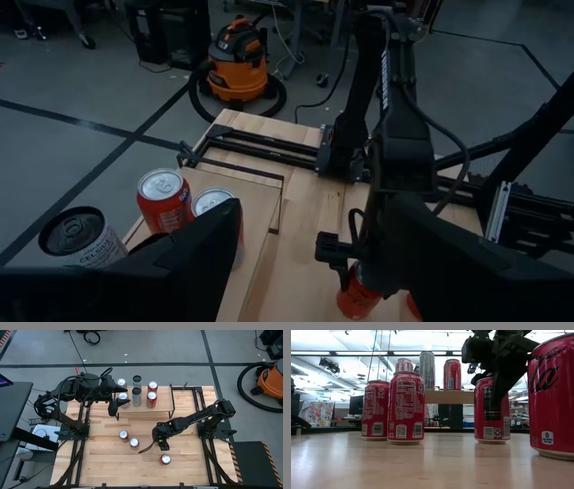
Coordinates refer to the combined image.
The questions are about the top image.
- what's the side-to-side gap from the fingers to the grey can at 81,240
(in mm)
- Should be 204 millimeters to the left.
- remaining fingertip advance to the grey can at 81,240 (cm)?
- 12.9 centimeters.
